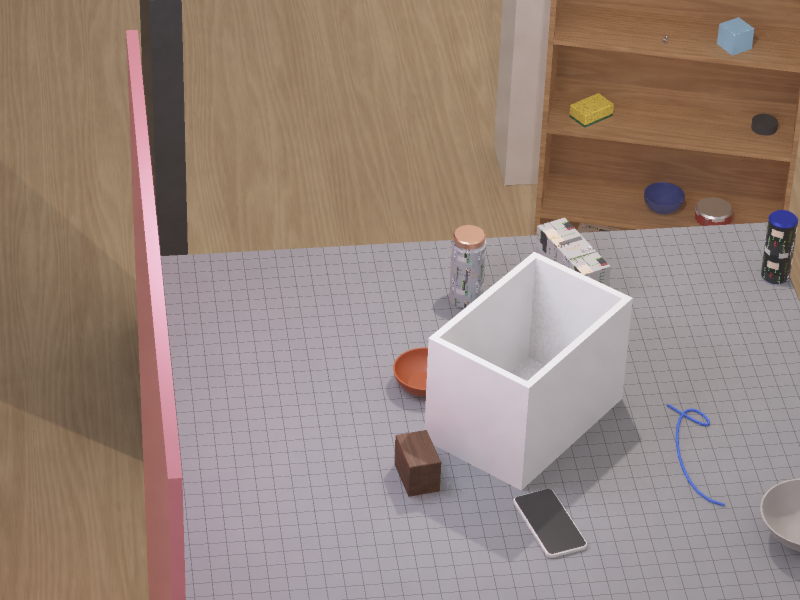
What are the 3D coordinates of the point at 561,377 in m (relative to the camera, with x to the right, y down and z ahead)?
(0.263, 0.126, 4.414)

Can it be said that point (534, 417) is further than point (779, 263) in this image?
No

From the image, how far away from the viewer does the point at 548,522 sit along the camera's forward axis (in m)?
4.393

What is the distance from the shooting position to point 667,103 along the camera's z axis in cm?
619.3

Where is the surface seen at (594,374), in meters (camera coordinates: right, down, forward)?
(0.324, 0.124, 4.517)

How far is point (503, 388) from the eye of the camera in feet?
14.326

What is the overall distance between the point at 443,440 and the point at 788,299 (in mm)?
760

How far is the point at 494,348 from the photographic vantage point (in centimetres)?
460.7

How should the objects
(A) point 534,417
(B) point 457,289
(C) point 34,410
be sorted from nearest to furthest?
(A) point 534,417 < (B) point 457,289 < (C) point 34,410

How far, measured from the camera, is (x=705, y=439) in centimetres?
457.8

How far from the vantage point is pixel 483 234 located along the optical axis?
476.4 cm

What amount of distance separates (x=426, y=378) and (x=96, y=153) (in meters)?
2.340

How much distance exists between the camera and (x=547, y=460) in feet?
14.770

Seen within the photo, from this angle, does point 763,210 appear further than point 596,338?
Yes

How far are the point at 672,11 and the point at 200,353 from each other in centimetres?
178.9

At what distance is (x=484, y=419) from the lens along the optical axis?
174.55 inches

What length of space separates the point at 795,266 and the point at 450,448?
220.8cm
